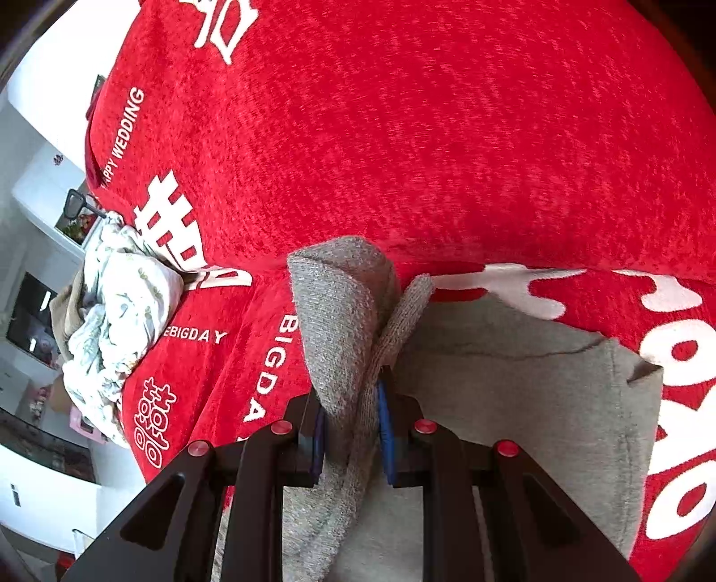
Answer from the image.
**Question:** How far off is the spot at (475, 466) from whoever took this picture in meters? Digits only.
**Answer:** 0.066

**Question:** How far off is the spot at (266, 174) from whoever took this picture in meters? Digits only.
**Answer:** 0.231

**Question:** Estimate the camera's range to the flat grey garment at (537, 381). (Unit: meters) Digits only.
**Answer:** 0.165

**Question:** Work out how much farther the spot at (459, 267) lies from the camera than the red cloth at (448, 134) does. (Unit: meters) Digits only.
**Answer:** 0.119

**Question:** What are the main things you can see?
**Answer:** Grey fabric, red printed cloth, black gripper jaws, a pale patterned bundle of fabric

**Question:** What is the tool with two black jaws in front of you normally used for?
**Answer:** Gripping and picking up objects

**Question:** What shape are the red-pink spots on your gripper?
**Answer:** Round

